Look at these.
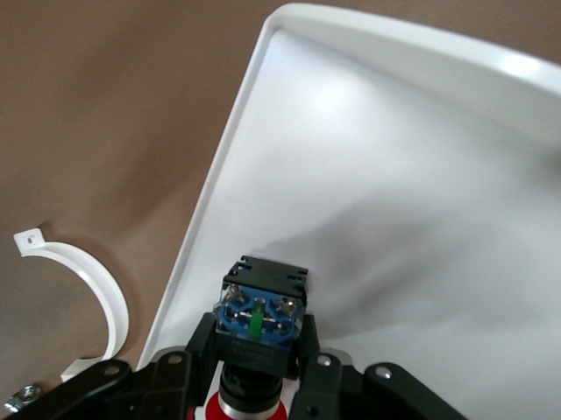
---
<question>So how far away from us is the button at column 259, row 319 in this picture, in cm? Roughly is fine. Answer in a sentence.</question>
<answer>That's 13 cm.</answer>
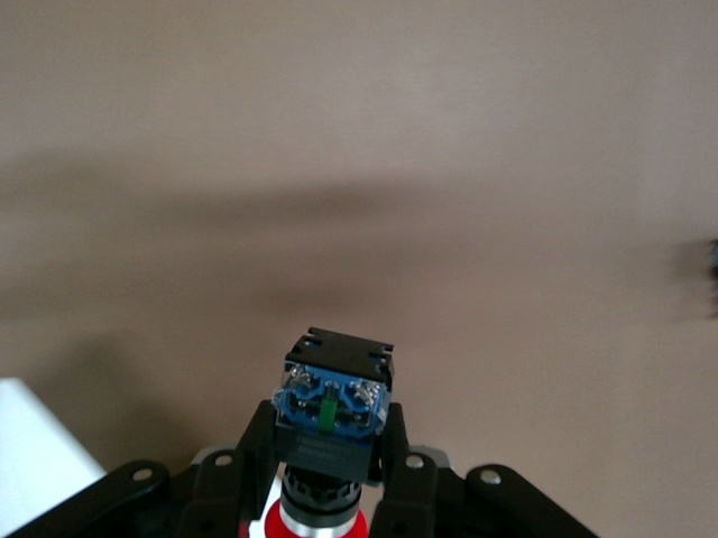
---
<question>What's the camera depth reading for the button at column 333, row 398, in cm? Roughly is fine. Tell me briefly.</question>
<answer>13 cm.</answer>
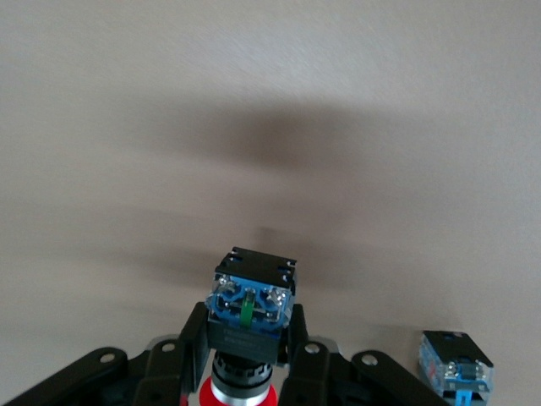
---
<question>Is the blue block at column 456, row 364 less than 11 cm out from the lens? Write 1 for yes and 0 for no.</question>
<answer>0</answer>
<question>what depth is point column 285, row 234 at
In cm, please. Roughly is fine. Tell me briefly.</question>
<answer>Approximately 21 cm.</answer>
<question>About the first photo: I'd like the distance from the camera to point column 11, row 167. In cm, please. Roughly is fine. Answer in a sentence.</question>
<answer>Its depth is about 37 cm.</answer>
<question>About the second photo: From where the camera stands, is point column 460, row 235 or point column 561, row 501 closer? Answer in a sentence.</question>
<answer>I'd say point column 460, row 235.</answer>
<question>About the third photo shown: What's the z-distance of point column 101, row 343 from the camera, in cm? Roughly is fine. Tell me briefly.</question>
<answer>Approximately 25 cm.</answer>
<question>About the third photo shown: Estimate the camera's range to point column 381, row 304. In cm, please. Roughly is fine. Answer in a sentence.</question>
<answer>It's roughly 22 cm from the lens.</answer>
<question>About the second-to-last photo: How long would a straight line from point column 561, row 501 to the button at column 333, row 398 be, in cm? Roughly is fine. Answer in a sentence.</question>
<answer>They're about 47 cm apart.</answer>
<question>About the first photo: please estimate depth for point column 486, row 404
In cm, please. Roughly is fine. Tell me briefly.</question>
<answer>Around 17 cm.</answer>
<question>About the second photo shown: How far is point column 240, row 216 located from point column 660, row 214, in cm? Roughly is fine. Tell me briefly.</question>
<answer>approx 38 cm</answer>
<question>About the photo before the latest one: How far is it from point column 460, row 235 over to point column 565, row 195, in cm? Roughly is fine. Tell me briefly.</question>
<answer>About 10 cm apart.</answer>
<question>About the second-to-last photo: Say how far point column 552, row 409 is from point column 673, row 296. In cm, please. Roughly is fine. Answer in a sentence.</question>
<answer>It comes to 16 cm.</answer>
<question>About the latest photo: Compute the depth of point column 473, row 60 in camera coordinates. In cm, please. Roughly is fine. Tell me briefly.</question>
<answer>Approximately 17 cm.</answer>
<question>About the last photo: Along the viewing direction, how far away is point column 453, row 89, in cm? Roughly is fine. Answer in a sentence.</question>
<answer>I'd estimate 18 cm.</answer>
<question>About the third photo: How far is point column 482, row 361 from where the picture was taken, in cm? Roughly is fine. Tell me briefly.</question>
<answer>Estimated at 20 cm.</answer>
